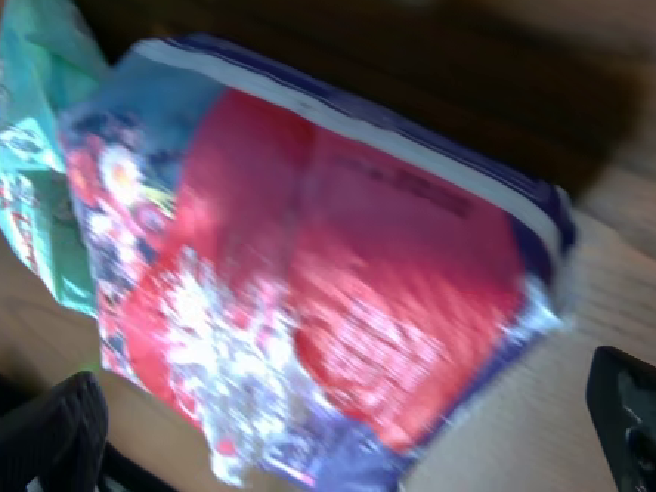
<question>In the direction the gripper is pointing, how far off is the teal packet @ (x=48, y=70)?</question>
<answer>7.4cm</answer>
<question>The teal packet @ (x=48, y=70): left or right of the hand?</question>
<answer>left</answer>
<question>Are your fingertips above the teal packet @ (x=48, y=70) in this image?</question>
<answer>no</answer>
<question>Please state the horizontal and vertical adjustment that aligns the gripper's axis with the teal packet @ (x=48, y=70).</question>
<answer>8.4cm to the left and 5.4cm up</answer>
